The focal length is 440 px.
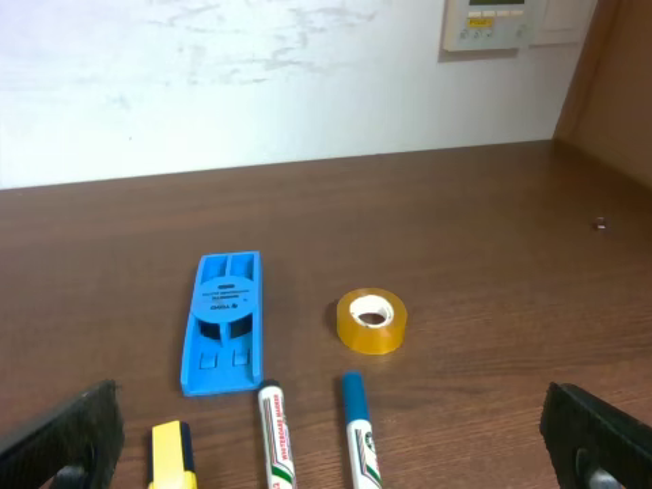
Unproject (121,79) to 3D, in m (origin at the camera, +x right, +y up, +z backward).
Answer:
(-0.244, 0.198, -0.529)

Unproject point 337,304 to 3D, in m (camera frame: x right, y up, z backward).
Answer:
(0.009, -0.048, -0.348)

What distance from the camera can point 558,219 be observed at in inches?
19.57

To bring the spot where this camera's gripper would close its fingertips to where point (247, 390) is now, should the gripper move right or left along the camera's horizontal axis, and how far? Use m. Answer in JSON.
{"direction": "left", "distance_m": 0.055}

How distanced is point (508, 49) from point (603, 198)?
250mm

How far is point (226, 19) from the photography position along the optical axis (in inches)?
20.40

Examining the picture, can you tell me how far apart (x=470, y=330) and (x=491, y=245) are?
135 millimetres

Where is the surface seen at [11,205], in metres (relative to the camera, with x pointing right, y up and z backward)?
(-0.375, 0.046, -0.530)

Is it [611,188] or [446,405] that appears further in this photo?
[611,188]

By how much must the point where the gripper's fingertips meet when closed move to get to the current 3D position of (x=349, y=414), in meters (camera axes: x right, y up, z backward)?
(0.013, -0.071, -0.177)

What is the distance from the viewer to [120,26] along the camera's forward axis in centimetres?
49.9

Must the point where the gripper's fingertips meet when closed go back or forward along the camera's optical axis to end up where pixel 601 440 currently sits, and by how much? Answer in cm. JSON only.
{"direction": "back", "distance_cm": 2.0}

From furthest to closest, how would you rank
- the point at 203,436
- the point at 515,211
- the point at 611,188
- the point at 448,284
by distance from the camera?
the point at 611,188
the point at 515,211
the point at 448,284
the point at 203,436

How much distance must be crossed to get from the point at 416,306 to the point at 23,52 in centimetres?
50.6

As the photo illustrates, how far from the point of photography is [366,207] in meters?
0.522

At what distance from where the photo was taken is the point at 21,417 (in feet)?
0.943

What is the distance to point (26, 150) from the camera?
550 mm

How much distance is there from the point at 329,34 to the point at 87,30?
0.914 feet

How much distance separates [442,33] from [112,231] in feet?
1.582

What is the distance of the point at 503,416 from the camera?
28.3 centimetres

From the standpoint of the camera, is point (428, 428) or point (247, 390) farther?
point (247, 390)

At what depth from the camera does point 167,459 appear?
0.246 metres

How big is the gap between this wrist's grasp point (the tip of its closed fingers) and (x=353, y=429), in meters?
0.184

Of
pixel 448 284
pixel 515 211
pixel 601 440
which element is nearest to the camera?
pixel 601 440

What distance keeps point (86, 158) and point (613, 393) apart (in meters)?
0.613

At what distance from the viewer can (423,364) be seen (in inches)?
12.58
